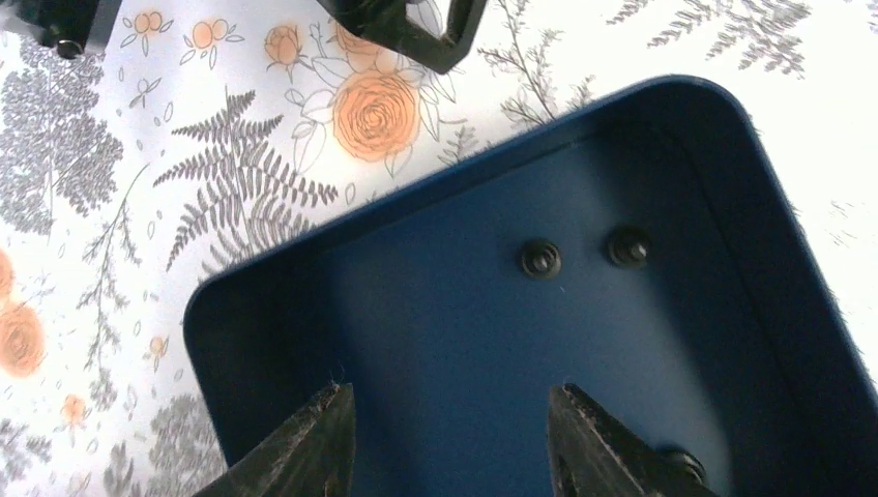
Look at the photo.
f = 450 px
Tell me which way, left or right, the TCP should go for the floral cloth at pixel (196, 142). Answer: left
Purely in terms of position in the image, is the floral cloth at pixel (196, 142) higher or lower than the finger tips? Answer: higher
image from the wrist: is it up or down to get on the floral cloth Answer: up
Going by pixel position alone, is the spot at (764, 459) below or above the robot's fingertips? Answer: below
